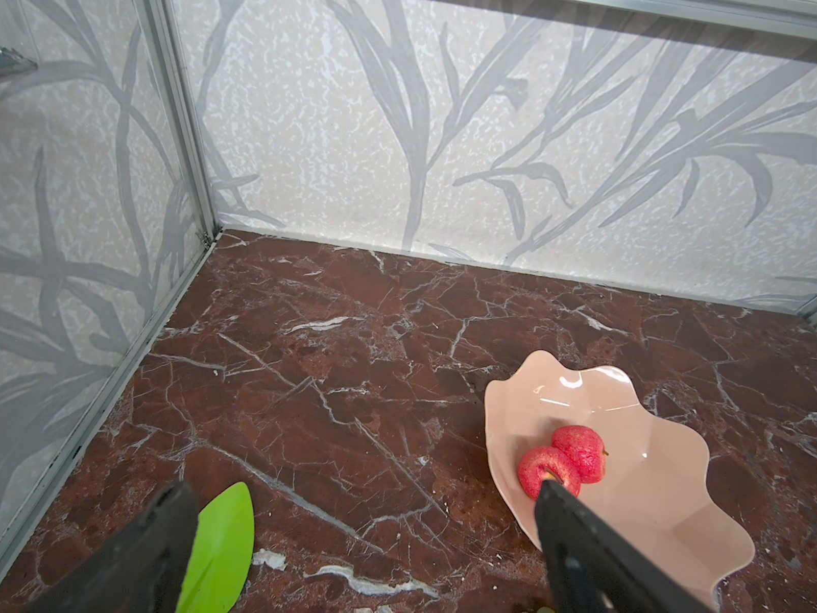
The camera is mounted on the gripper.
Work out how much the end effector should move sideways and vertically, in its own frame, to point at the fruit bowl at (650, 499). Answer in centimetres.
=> 32 right, then 26 down
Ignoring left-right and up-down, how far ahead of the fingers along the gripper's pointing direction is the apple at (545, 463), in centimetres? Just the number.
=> 18
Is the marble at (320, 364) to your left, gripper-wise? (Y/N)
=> Y
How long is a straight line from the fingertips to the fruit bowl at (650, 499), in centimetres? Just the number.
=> 45
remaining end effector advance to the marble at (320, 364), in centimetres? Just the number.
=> 33
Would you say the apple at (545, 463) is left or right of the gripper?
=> right
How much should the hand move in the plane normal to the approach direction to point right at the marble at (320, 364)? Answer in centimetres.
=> 6 left, then 19 down
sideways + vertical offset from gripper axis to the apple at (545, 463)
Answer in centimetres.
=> 19 right, then 21 down
